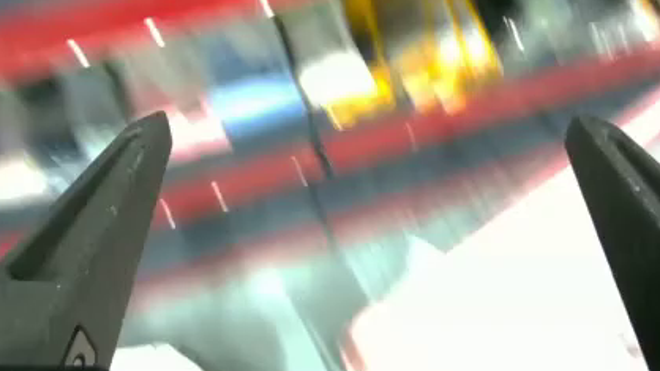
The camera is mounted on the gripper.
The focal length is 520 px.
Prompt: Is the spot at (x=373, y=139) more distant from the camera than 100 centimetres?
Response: no

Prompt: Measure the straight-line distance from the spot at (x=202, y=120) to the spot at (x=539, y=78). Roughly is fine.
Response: About 50 centimetres, straight-line.

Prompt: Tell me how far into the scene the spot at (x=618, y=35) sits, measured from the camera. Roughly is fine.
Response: Maybe 75 centimetres.

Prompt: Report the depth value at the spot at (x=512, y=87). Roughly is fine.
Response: Approximately 76 centimetres.

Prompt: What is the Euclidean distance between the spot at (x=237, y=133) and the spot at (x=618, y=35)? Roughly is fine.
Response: roughly 58 centimetres

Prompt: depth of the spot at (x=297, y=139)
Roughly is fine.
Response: Roughly 72 centimetres.

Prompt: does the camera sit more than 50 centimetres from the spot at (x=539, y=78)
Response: yes

